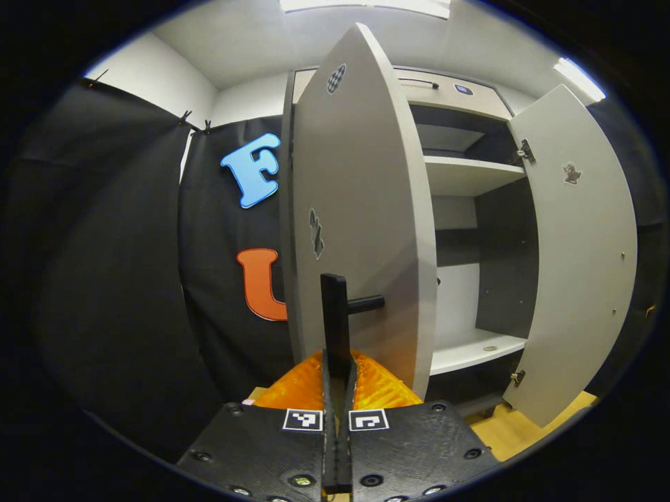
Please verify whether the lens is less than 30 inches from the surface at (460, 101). Yep
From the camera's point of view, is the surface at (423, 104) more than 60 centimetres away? Nope
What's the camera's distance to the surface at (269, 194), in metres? Somewhere near 0.757 metres.
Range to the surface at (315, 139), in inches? I'd estimate 9.2 inches.
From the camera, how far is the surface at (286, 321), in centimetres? It's about 73.7 centimetres away.
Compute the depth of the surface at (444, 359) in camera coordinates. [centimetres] It's 38.4 centimetres away.
